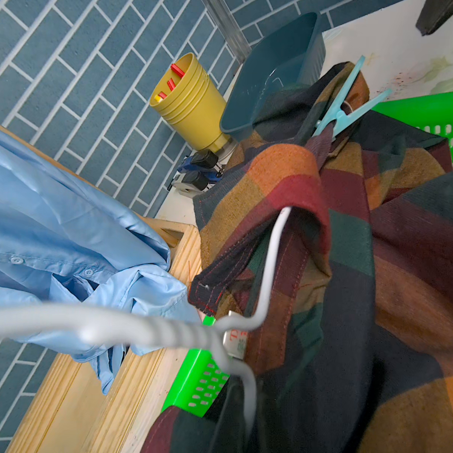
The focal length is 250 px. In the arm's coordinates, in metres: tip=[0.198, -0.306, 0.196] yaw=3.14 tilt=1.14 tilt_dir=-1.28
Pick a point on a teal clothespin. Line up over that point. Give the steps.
Teal clothespin: pixel (344, 120)
Where the gripper would land: (249, 386)
Offset right in the image: about 0.059 m
Offset up in the image: about 0.137 m
Image right, in the arm's axes = (cos(yaw), sin(yaw)) = (cos(3.14), sin(3.14)) = (-1.000, 0.002)
Image up, in the arm's axes = (-sin(yaw), cos(yaw)) = (-0.002, -1.000)
Move = offset right * image right + offset up * image up = 0.059 * (-1.000, 0.002) + 0.137 * (-0.002, -1.000) = (-0.059, -0.137) m
Goal = tip + move = (0.198, -0.306) + (-0.059, -0.137) = (0.139, -0.443) m
Distance to move = sqrt((-0.059)^2 + (-0.137)^2) = 0.149 m
Lined up before moving (within 0.02 m)? 0.149 >= 0.02, so no
